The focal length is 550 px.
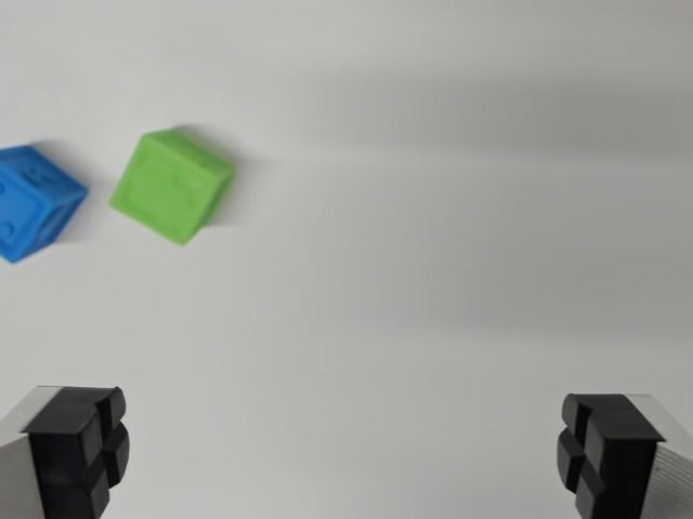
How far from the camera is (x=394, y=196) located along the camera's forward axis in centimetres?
41.4

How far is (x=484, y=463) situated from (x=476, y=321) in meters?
0.133

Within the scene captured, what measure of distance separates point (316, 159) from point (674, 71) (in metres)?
0.261

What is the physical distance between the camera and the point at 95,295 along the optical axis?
43.5cm

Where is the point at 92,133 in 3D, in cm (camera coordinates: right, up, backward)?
(-19.0, 9.3, -40.0)

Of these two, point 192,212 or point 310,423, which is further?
point 310,423

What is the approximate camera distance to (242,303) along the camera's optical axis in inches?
17.20

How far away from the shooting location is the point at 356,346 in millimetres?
448

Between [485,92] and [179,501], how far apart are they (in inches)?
16.78

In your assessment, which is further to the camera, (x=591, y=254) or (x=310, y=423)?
(x=310, y=423)

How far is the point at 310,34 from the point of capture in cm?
38.2

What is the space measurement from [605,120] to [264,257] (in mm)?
272

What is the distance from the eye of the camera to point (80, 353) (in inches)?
17.64

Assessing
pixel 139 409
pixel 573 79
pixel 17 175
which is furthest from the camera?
pixel 139 409

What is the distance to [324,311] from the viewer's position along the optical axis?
439mm

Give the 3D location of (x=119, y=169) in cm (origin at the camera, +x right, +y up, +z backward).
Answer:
(-17.4, 6.8, -40.8)

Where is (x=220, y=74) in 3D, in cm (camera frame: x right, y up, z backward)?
(-9.5, 13.2, -38.9)

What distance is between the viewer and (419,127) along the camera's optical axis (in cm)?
40.0

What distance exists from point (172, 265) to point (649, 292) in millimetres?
374

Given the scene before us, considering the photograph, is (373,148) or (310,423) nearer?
(373,148)

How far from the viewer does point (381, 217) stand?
1.372 feet

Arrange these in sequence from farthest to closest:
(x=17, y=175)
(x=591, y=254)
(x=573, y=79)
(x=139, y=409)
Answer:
(x=139, y=409)
(x=591, y=254)
(x=573, y=79)
(x=17, y=175)

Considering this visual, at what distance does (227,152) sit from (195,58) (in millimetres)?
67
